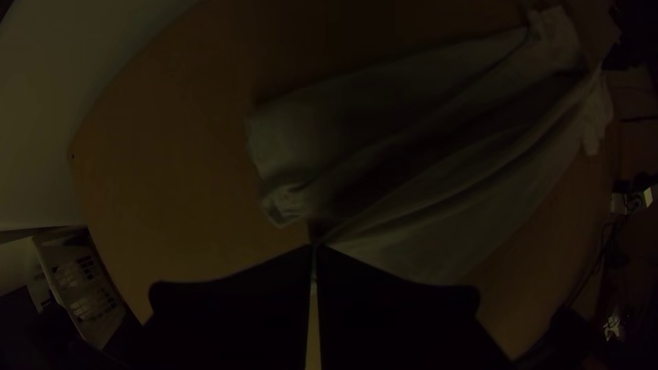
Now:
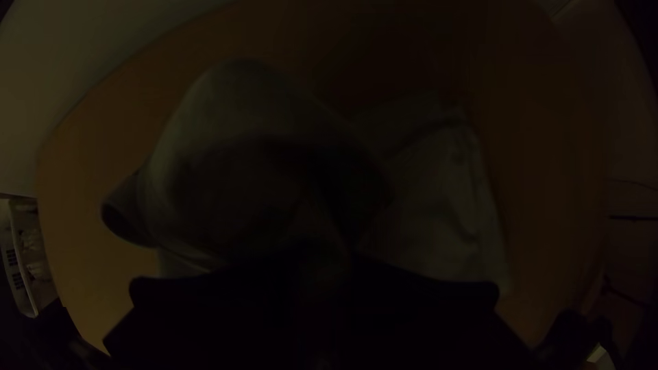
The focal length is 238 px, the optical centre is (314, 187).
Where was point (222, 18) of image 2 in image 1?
out of view
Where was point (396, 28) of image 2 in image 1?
out of view
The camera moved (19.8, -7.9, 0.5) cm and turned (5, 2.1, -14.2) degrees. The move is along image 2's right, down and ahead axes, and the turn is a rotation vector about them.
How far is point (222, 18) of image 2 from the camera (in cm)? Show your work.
Match in image 1: out of view, so can't triangulate
Depth ≈ 22.4 cm
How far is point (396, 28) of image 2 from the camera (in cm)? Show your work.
Match in image 1: out of view, so can't triangulate
Depth ≈ 21.8 cm
